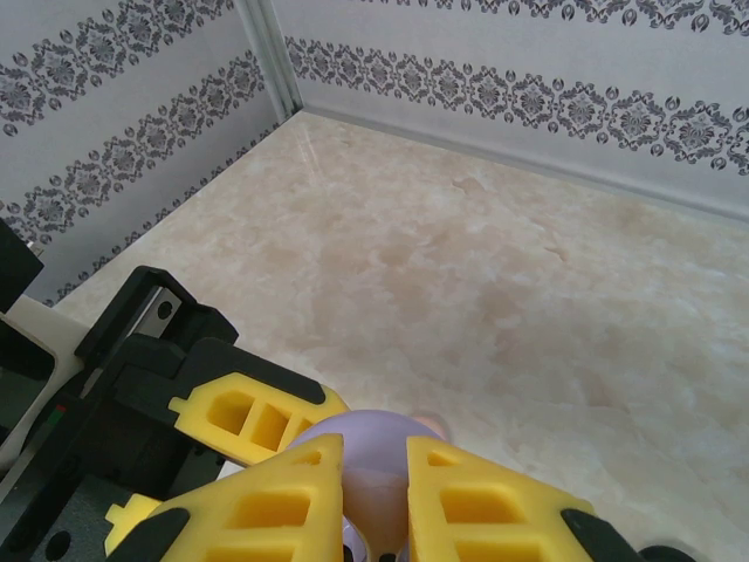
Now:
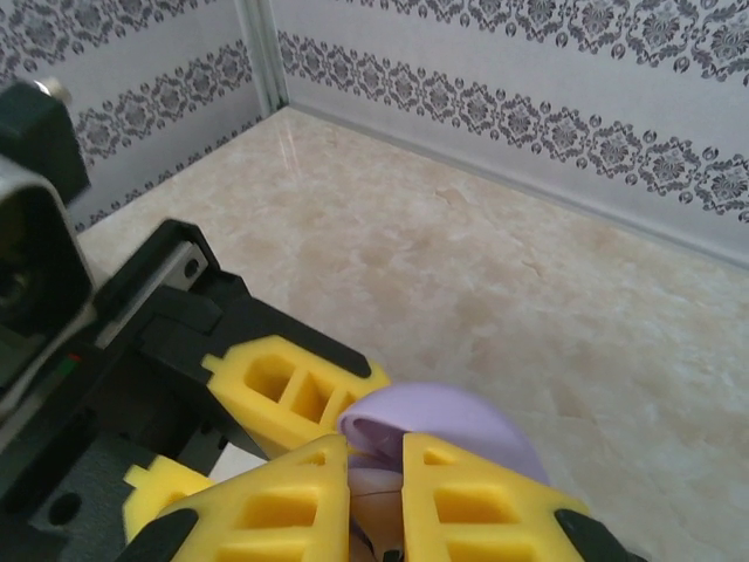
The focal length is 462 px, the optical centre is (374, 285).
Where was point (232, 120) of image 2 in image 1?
[250, 129]
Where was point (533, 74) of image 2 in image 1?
[541, 51]
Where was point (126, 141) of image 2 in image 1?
[151, 163]
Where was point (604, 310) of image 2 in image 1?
[633, 292]
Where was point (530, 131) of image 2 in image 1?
[545, 110]
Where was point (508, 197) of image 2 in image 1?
[527, 181]
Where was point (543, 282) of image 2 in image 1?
[567, 267]
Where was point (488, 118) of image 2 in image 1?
[500, 102]
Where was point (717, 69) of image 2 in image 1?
[741, 23]
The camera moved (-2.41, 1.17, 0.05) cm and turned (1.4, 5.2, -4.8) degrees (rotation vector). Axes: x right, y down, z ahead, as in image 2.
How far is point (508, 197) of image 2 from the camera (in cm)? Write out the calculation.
In image 1: (527, 181)
Lens distortion: small
Corrected for the turn = (527, 181) rotated by (-1.4, -5.2, 4.8) degrees = (489, 206)
Disparity in x = 489 - 508 = -19 px
Pixels from centre = 489 - 374 = 115 px
Depth = (focal length · move right - pixels from centre · move ahead) / disparity = (462 · (-2.41) - 115 · 0.05) / (-19) = (-1113.42 - 5.75) / (-19) = -1119.17 / (-19) = 58.9 cm
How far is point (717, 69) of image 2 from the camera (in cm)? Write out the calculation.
In image 1: (741, 23)
Lens distortion: small
Corrected for the turn = (741, 23) rotated by (-1.4, -5.2, 4.8) degrees = (691, 81)
Disparity in x = 691 - 717 = -26 px
Pixels from centre = 691 - 374 = 317 px
Depth = (focal length · move right - pixels from centre · move ahead) / disparity = (462 · (-2.41) - 317 · 0.05) / (-26) = (-1113.42 - 15.85) / (-26) = -1129.27 / (-26) = 43.4 cm
